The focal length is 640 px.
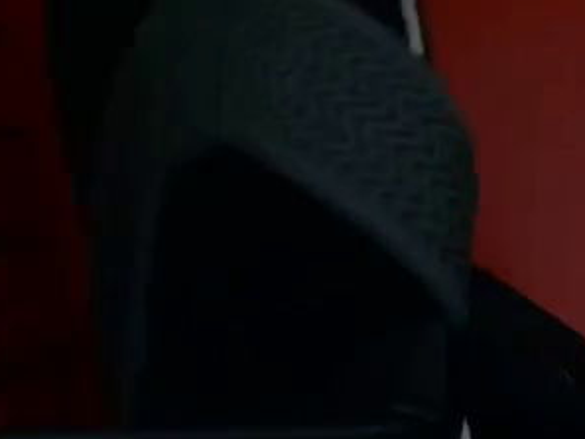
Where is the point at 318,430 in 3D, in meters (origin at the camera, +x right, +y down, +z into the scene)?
(0.002, 0.012, 0.036)

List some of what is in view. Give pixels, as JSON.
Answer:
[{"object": "black slide", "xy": [280, 164]}]

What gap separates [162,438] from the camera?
0.119ft

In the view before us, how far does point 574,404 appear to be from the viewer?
0.06m

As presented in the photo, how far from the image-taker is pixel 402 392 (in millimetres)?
63

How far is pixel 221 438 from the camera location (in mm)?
36

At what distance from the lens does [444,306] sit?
87 mm

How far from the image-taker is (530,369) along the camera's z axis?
0.07 m

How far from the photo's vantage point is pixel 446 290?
0.09m

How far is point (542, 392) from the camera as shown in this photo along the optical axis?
62mm
